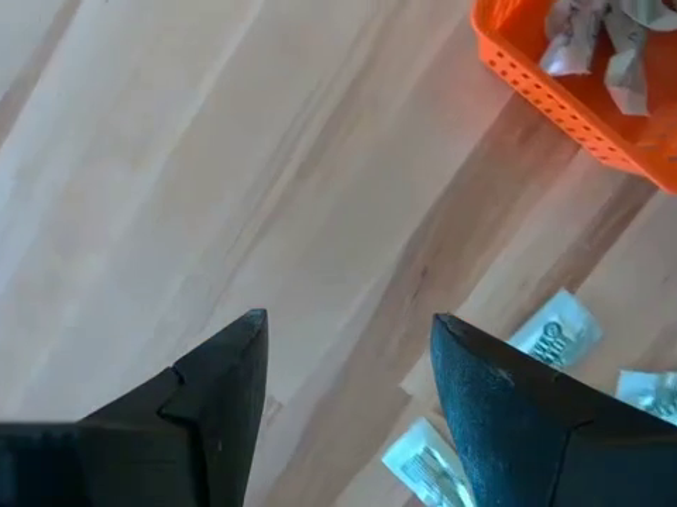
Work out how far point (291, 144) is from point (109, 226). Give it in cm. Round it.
12cm
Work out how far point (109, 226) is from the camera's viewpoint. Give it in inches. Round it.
10in
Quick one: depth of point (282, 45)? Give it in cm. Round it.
24cm
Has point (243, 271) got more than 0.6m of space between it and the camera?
no
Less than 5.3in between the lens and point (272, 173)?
no
